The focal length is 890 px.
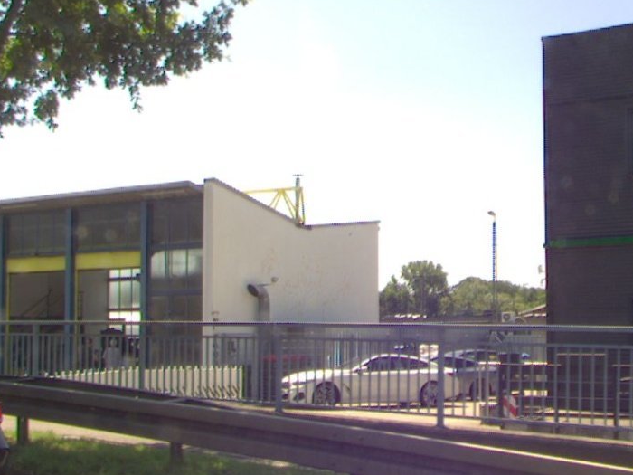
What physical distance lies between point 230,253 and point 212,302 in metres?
1.65

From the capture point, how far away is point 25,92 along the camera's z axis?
31.2 ft

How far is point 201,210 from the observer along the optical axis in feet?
89.0

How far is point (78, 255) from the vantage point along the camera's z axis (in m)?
29.6

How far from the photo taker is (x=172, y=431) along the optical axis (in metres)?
6.94

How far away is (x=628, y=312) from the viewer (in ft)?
52.3

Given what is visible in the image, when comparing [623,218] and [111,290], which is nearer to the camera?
[623,218]

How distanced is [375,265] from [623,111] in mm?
19788

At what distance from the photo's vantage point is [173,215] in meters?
27.7

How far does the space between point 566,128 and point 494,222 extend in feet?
137

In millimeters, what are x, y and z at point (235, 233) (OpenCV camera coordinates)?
(-2418, -63, 27616)

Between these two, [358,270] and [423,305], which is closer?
[358,270]

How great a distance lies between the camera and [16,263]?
1219 inches

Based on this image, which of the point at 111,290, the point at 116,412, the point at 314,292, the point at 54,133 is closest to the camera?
the point at 116,412

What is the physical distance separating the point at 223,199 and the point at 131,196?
3.07m

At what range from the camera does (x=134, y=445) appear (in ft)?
28.3

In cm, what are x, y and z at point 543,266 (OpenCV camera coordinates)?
(444, 54, 1695)

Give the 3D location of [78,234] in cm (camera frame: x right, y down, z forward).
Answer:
(-761, -4, 2971)

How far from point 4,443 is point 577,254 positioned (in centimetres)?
1317

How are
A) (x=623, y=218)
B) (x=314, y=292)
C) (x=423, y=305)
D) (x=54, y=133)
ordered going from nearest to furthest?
(x=54, y=133), (x=623, y=218), (x=314, y=292), (x=423, y=305)

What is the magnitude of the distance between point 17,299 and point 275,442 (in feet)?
108

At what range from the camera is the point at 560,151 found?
16956mm

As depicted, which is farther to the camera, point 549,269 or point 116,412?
point 549,269
